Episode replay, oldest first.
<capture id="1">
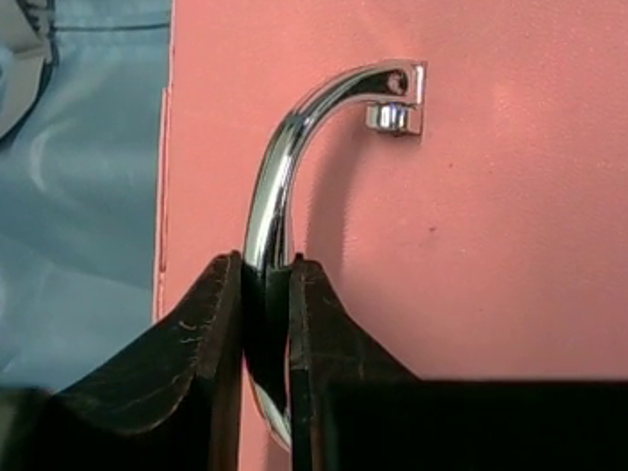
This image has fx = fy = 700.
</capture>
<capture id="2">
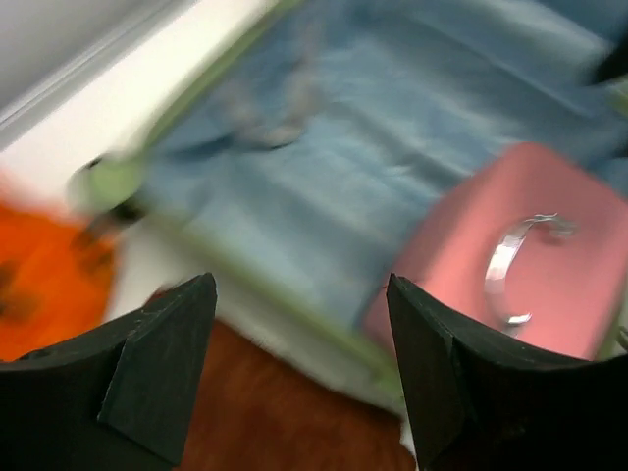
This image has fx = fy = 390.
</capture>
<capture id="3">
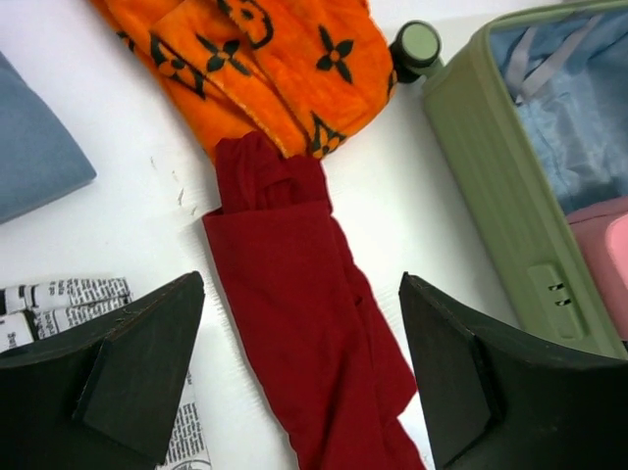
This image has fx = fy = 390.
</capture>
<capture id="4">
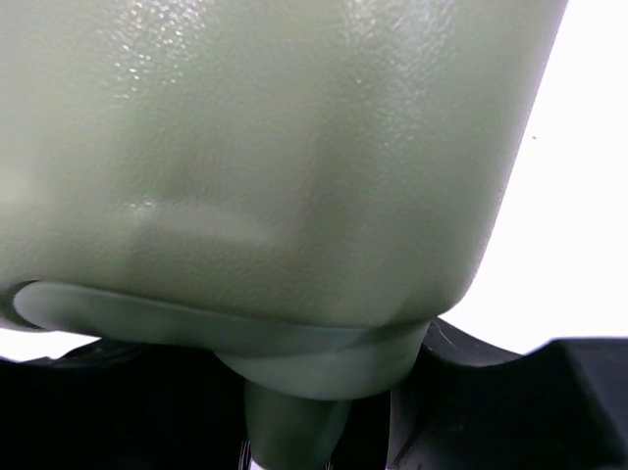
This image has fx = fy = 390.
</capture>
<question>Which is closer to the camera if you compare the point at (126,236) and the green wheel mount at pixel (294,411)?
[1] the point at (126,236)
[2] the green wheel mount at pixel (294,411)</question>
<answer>[1] the point at (126,236)</answer>
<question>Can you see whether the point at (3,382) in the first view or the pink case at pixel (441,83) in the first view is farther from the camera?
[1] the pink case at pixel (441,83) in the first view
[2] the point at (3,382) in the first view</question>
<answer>[2] the point at (3,382) in the first view</answer>
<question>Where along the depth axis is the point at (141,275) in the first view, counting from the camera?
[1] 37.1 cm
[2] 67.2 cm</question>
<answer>[1] 37.1 cm</answer>
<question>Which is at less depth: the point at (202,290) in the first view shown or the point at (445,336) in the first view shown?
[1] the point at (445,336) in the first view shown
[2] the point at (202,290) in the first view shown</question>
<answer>[2] the point at (202,290) in the first view shown</answer>
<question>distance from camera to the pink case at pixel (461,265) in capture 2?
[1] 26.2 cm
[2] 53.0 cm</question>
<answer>[1] 26.2 cm</answer>
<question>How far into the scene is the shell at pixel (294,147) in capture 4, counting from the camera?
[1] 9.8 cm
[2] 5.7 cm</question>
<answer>[2] 5.7 cm</answer>
